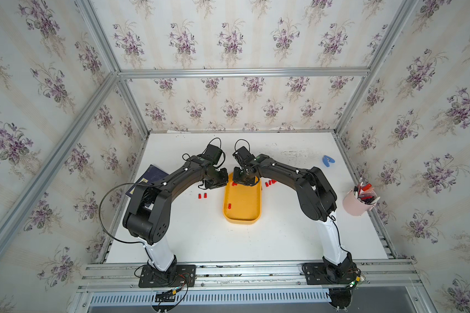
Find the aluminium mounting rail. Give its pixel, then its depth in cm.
(381, 274), 76.6 cm
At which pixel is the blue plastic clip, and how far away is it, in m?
(326, 159), 1.084 m
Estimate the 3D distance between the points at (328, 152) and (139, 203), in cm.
101.2
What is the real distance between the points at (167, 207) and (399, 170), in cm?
93.5
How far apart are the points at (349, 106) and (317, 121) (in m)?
0.19
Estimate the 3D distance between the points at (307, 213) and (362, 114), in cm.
76.1
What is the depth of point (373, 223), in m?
0.90
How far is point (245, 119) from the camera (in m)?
1.21
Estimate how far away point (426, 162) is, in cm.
74.2
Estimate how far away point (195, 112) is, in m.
1.17
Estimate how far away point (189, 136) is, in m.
1.22
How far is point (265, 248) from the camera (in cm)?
82.0
